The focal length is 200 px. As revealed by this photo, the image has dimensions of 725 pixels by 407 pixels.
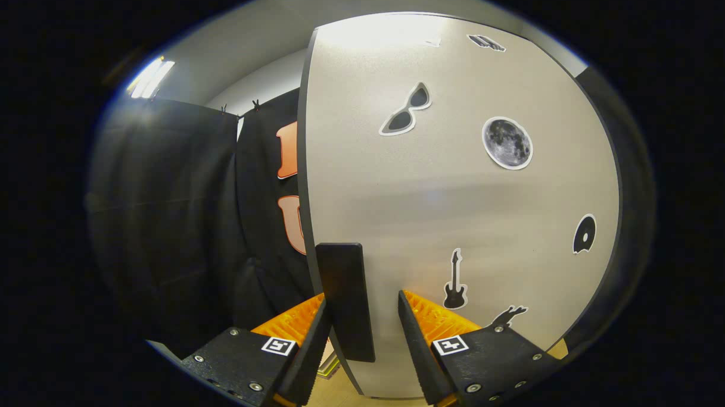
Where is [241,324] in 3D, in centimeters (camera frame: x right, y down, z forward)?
(-63.5, 70.5, 67.0)

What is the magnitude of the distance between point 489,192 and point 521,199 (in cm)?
2.7

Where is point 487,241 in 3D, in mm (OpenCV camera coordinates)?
(87, 30, 114)

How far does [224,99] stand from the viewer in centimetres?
107.3

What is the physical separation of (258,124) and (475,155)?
1.158m

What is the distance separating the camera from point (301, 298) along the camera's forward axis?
32.51 inches

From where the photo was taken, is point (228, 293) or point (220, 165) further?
point (220, 165)

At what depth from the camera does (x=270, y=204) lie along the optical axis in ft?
2.802

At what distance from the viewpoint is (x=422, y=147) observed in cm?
12.6

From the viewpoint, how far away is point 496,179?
111 millimetres

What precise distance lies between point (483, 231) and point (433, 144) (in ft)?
0.252

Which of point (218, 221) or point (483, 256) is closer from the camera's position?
point (483, 256)

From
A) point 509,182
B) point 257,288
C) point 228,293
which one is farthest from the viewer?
point 257,288

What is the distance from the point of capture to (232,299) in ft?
2.292

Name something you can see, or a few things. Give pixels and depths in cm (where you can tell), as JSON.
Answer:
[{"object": "black door handle", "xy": [346, 300]}, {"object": "shoe cabinet door", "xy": [456, 193], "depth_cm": 12.0}]

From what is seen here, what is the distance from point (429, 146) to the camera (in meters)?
0.124

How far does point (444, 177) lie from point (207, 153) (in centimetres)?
112.7

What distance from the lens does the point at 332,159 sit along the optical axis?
0.145m
